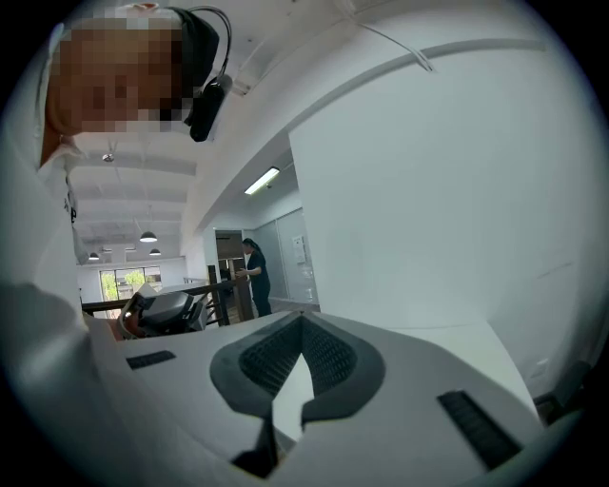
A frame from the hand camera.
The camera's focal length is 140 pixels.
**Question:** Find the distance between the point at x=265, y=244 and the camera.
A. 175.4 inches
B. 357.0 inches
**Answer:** A

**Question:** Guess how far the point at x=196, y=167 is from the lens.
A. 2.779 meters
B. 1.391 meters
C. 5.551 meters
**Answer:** A

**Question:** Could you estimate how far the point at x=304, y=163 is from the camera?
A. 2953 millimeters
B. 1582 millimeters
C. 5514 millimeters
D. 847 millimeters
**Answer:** D

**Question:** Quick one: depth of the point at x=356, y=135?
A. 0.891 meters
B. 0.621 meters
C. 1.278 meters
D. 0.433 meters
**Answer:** B

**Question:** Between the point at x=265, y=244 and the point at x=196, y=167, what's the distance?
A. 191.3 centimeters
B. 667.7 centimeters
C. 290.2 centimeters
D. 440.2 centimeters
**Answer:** C

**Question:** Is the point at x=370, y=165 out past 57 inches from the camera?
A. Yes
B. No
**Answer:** B

